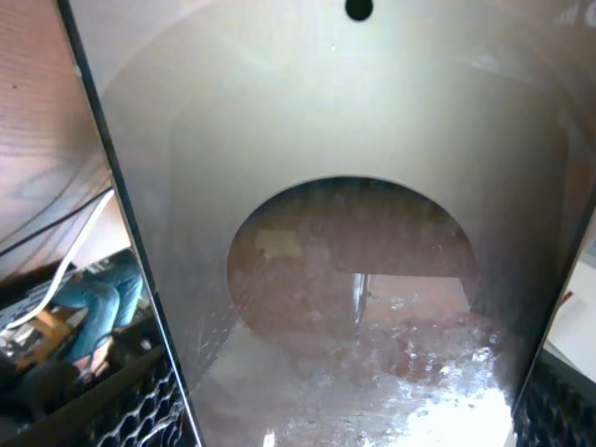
Q: Gripper vs the phone seen at (361, 144) in the camera picture: move up or move down to point straight at it?
A: up
Q: How far do I shift left or right to line up with the phone seen at (361, 144), in cm?
A: right 0.3 cm
